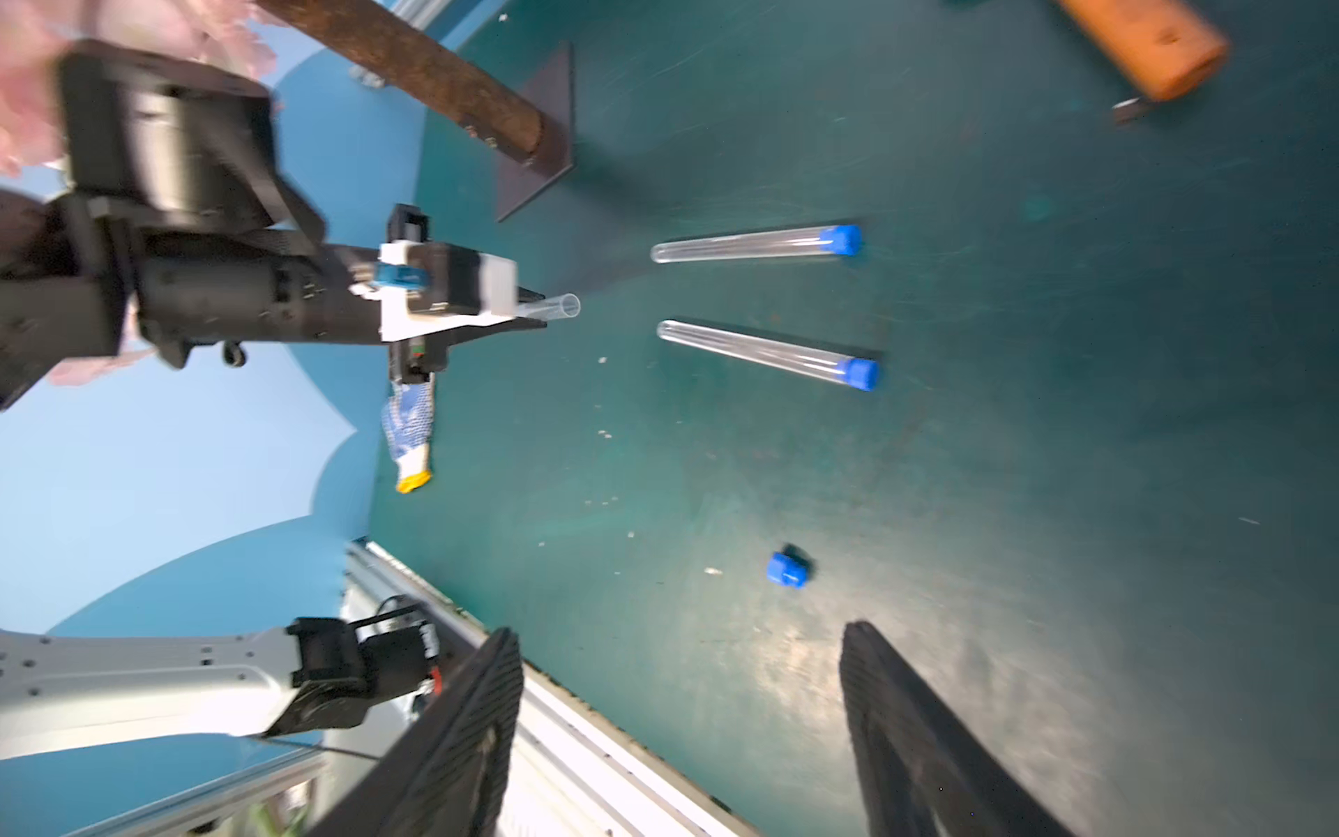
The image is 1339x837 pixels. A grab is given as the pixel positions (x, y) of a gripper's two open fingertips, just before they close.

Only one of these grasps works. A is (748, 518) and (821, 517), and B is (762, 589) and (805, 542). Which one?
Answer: B

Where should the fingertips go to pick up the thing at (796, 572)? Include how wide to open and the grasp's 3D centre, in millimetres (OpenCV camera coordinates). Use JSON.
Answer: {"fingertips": [[752, 571], [827, 575]], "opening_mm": 48, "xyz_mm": [69, 100, 276]}

